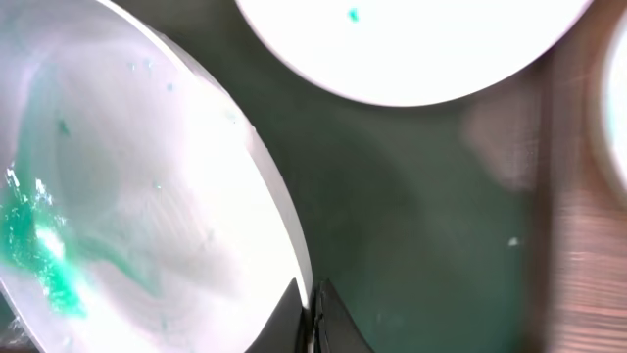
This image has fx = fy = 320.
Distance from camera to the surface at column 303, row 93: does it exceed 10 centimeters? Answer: Yes
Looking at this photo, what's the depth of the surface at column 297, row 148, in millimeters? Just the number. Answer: 182
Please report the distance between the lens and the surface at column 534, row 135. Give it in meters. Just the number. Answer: 0.181
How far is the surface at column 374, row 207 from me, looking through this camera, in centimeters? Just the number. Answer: 18.1
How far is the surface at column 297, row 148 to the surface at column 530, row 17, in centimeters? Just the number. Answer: 14.9
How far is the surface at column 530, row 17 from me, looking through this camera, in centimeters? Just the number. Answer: 17.5
